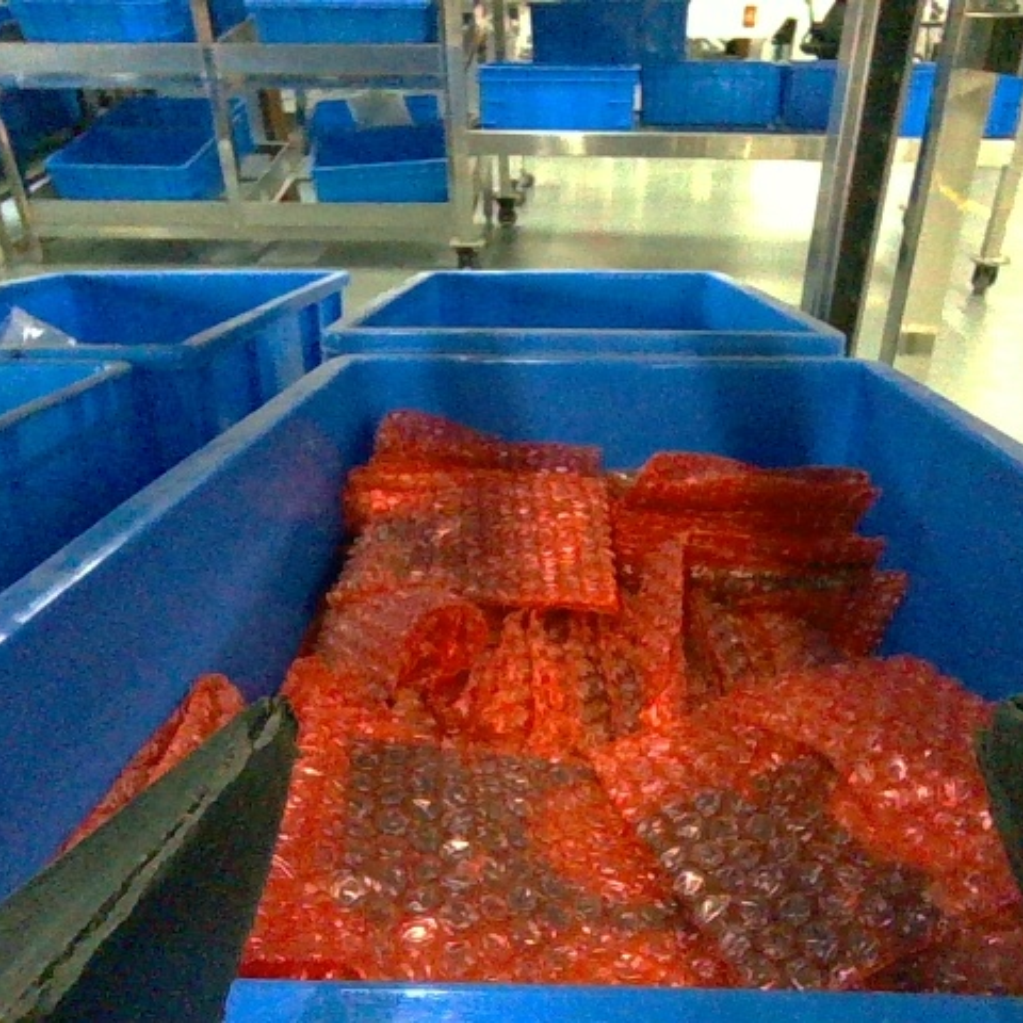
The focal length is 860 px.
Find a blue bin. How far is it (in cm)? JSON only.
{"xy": [501, 310], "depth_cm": 99.3}
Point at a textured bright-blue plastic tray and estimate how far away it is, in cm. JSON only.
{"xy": [88, 659], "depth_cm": 24.6}
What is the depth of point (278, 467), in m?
0.401
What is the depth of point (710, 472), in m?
0.469
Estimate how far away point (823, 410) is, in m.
0.559
